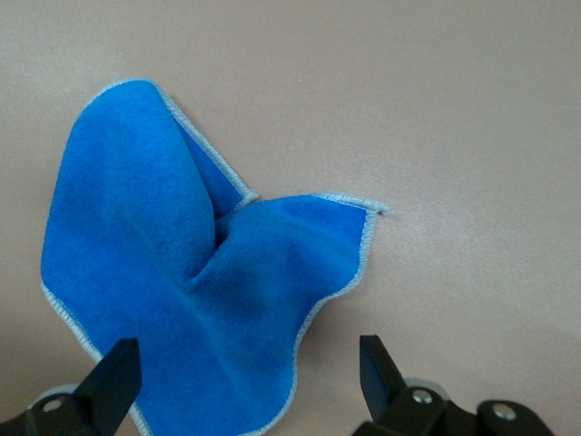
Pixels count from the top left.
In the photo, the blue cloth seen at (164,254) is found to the left of the gripper.
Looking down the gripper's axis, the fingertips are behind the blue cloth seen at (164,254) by 1.9 centimeters.
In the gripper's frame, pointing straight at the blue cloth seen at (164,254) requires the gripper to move up.
